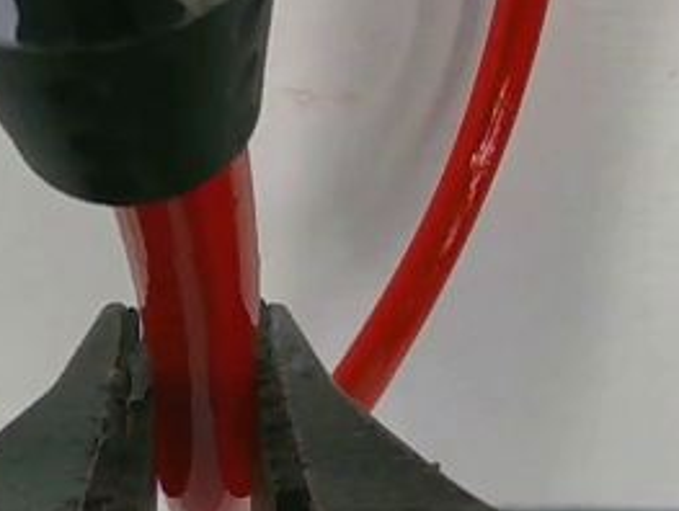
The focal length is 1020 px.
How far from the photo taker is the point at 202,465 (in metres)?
0.126

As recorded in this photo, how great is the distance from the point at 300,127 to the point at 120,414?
0.210 metres

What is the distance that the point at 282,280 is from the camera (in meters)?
0.320

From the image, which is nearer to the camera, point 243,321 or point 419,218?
point 243,321

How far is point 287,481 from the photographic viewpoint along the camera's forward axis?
84mm

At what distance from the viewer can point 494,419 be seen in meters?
0.323

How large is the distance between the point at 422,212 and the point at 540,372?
6.0 cm

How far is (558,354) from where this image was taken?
311 mm

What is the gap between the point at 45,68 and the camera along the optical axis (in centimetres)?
6.8

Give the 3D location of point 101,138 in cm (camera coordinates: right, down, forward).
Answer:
(-1.9, -0.9, 7.7)

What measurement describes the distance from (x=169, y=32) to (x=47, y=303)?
0.950 feet

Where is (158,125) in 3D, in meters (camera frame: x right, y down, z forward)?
(-0.014, -0.010, 0.076)

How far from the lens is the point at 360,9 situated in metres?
0.284

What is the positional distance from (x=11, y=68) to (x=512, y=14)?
0.204 metres

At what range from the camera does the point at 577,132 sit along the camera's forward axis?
0.286 meters

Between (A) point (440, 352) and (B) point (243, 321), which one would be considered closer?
(B) point (243, 321)

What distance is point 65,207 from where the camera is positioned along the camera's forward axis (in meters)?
0.325

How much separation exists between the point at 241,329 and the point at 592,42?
191 mm

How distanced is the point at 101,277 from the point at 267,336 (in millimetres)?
220

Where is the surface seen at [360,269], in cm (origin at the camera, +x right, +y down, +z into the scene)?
(0.5, 0.4, 31.3)
